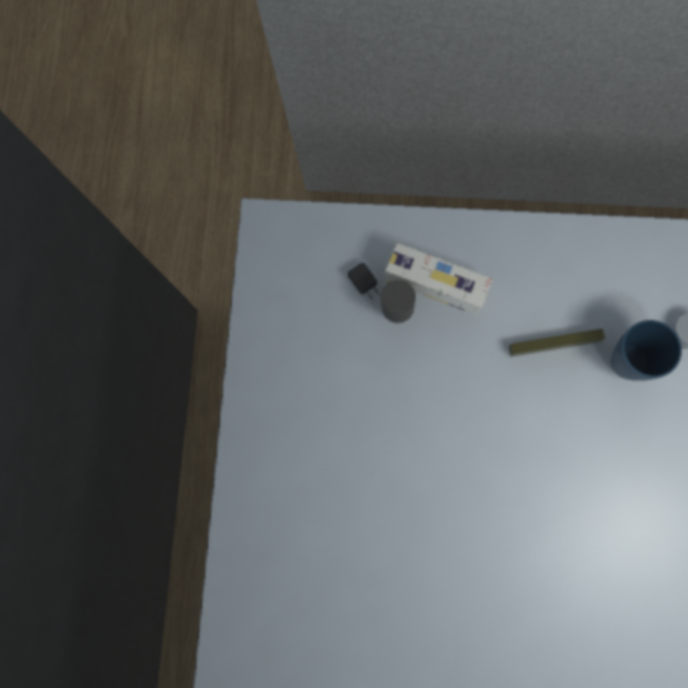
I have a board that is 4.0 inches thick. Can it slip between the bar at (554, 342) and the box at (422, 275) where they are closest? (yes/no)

No

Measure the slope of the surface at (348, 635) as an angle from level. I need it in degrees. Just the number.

0

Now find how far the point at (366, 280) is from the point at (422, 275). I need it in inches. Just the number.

3.4

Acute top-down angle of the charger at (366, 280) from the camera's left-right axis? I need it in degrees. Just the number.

56

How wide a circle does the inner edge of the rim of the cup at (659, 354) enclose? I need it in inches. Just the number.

2.9

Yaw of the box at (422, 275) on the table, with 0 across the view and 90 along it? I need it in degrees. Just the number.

22

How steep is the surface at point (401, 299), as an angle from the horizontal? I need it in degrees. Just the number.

0

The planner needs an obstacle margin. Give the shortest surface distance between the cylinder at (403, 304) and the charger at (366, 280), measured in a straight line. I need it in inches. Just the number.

0.3

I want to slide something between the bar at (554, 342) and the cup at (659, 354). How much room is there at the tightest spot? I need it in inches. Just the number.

0.7

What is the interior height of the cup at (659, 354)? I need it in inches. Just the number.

3.8

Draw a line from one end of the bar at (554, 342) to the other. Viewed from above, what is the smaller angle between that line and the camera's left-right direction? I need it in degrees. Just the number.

9

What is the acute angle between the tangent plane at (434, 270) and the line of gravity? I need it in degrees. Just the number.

90

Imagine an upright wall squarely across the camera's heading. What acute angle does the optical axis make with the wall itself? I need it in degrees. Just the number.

12

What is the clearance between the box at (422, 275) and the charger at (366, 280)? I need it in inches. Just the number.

0.5

